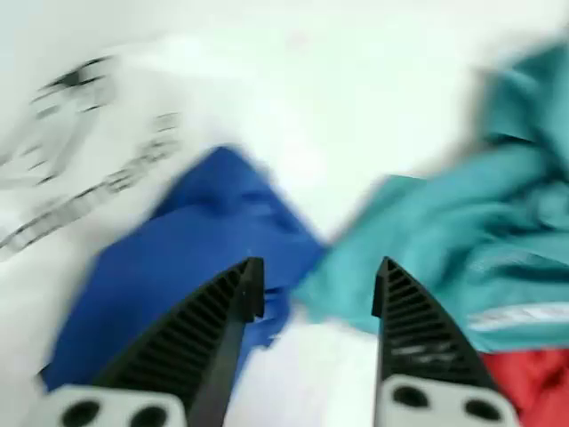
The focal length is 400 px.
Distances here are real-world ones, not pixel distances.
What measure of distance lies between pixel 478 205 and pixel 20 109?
1.184ft

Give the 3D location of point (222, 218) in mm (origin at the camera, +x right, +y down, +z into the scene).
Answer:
(-38, 3, 247)

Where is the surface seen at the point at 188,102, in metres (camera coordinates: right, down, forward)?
(-0.073, -0.083, 0.304)

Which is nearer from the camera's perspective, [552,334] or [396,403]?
[396,403]

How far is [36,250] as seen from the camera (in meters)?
0.31

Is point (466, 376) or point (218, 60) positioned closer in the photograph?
point (466, 376)

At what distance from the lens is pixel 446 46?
29.2 centimetres

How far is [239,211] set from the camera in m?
0.25

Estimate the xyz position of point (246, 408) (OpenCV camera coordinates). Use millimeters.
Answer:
(-27, 138, 286)

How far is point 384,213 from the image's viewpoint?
285 mm

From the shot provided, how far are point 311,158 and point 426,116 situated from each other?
0.09 meters

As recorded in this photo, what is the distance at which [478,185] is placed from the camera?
10.90 inches

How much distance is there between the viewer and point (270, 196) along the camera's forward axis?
0.27 meters

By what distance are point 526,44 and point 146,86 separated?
0.28m

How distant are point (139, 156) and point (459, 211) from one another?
0.778 feet

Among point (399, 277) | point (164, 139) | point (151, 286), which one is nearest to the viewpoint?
point (399, 277)

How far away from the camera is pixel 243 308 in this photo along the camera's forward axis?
0.12 m

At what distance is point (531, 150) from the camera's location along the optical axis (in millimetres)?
269

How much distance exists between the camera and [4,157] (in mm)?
324

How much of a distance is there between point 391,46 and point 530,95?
0.327 ft

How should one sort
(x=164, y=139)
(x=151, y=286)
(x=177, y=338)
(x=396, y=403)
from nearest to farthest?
(x=396, y=403) → (x=177, y=338) → (x=151, y=286) → (x=164, y=139)

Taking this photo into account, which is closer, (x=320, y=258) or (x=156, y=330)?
(x=156, y=330)

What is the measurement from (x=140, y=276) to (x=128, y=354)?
0.16m
